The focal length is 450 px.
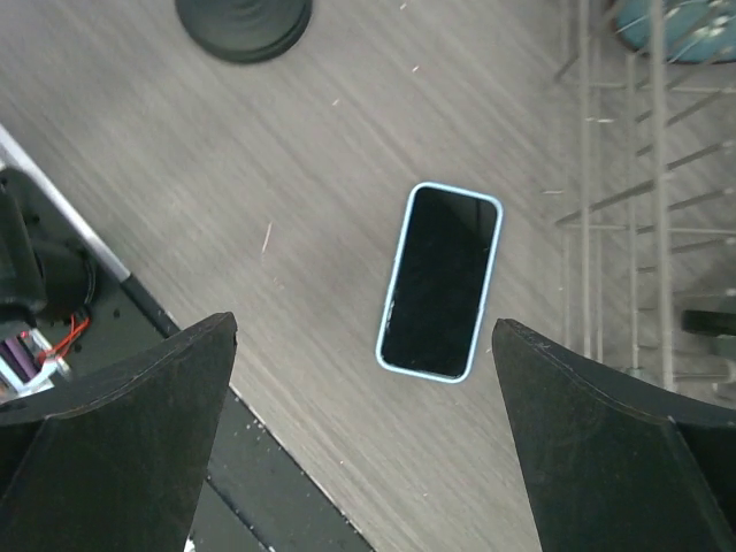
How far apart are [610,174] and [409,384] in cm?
24.0

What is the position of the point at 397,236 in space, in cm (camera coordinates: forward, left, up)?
(36.6, -2.2, 3.2)

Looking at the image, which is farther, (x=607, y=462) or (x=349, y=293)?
(x=349, y=293)

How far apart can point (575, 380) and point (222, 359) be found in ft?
0.324

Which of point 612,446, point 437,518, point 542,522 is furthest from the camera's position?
point 437,518

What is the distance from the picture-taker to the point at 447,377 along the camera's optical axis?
0.349 metres

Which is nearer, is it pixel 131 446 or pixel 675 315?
pixel 131 446

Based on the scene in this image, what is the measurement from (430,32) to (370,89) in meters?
0.071

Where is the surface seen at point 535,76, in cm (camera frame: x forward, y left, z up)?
(37.6, -13.9, 16.7)

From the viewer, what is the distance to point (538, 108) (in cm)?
37.5

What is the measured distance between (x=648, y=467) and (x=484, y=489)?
32.4cm

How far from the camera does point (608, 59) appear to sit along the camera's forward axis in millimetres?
377

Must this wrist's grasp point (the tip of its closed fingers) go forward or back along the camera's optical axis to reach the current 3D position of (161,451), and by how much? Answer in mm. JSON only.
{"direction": "back", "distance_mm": 51}

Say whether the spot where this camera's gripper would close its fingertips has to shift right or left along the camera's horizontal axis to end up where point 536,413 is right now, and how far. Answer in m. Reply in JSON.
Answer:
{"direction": "right", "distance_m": 0.044}

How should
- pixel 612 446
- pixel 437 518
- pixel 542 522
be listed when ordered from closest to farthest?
pixel 612 446 < pixel 542 522 < pixel 437 518

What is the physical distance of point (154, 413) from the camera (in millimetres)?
95

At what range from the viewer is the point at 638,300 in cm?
36.4

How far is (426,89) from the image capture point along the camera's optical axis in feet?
1.226

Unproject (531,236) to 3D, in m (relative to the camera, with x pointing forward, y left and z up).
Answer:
(0.368, -0.133, 0.032)

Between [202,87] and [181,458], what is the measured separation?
0.342 meters

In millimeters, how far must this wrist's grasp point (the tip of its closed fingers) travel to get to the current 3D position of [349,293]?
213

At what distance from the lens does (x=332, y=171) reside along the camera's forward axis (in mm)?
368

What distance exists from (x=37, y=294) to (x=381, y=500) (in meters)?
0.277

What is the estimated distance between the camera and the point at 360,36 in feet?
1.231

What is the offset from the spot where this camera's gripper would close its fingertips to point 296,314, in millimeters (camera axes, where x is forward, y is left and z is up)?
(210, 56, -13)

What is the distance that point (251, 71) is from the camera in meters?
0.371
